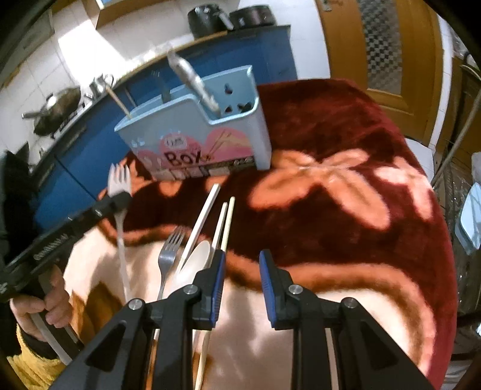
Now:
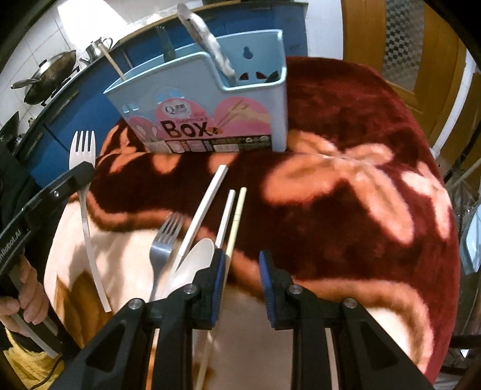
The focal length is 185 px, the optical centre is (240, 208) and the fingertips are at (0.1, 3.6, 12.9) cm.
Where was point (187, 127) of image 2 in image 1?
[185, 156]
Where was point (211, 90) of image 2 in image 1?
[200, 125]
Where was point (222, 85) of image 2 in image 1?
[208, 120]
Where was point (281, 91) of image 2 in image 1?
[256, 119]
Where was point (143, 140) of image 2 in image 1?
[150, 170]
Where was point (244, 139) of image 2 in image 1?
[232, 162]
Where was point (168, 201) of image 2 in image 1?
[173, 217]
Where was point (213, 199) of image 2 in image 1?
[209, 212]
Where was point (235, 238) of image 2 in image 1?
[227, 239]
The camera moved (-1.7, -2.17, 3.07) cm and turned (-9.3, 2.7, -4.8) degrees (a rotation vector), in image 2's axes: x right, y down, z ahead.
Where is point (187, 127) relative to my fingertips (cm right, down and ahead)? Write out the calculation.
In image 1: (185, 156)
Lens distortion: too large to triangulate
Estimated depth ≈ 16.4 cm
Right of the camera ≈ -5.2 cm
Down from the camera ≈ -8.0 cm
From the fingertips = (right, down, depth) - fingertips = (-5.2, -8.0, 16.4) - (0.1, 3.6, 12.9) = (-5.3, -11.6, 3.5) cm
Is that point where the fingertips would close? no
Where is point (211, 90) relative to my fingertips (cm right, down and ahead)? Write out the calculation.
In image 1: (200, 125)
Lens distortion: significant, but it mostly cancels in the depth
Corrected for the turn = (200, 125) rotated by (9.3, -2.7, 4.8) degrees = (196, 81)
Disparity in x = 196 - 211 = -15 px
Pixels from centre = 196 - 240 = -44 px
Depth = (focal length * move right - pixels from centre * move ahead) / disparity = (185 * (-1.7) - (-44) * 3.07) / (-15) = (-314.5 - (-135.08)) / (-15) = -179.42 / (-15) = 12.0 cm
Right of the camera ≈ -2.3 cm
Down from the camera ≈ -9.1 cm
From the fingertips = (right, down, depth) - fingertips = (-2.3, -9.1, 12.0) - (0.1, 3.6, 12.9) = (-2.4, -12.7, -0.9) cm
Is that point where the fingertips would close? no
